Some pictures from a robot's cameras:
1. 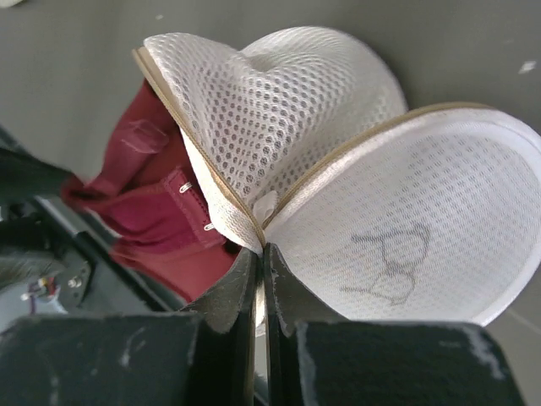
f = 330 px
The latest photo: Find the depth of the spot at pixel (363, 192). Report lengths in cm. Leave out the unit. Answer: 15.0
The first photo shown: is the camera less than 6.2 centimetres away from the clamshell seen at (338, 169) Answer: No.
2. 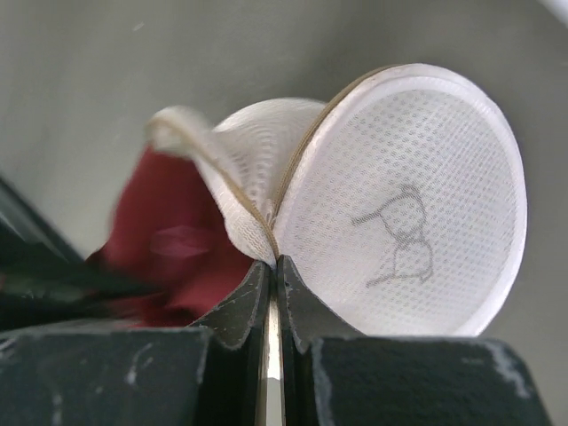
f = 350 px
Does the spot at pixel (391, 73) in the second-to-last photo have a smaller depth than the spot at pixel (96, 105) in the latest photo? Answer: Yes.
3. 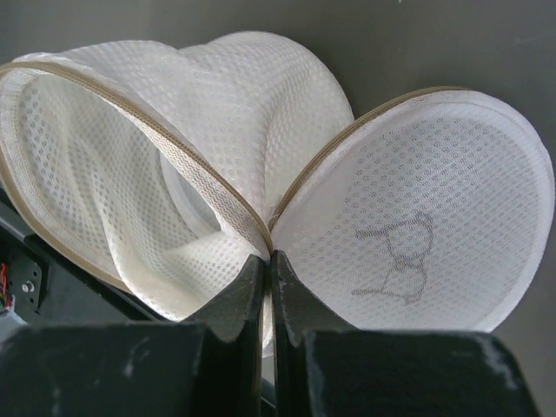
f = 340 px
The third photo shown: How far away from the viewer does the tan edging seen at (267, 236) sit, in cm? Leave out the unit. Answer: 13.3
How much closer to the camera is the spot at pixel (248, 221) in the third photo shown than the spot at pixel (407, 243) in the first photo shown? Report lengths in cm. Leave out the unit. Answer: 3.7
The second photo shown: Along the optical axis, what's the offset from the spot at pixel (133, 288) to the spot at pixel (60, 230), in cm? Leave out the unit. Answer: 23.4
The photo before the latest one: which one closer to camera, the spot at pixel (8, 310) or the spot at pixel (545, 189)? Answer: spot at pixel (8, 310)
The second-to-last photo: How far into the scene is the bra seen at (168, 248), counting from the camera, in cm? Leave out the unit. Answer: 17.3
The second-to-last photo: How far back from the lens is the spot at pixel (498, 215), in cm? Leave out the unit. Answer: 18.6
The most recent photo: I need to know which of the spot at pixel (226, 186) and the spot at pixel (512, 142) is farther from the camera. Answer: spot at pixel (512, 142)
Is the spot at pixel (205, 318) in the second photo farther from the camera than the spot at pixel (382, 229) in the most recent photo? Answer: No.
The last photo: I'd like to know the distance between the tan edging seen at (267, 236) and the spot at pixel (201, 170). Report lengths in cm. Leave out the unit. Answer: 3.5
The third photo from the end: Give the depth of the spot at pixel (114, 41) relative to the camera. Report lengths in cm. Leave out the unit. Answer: 32.1
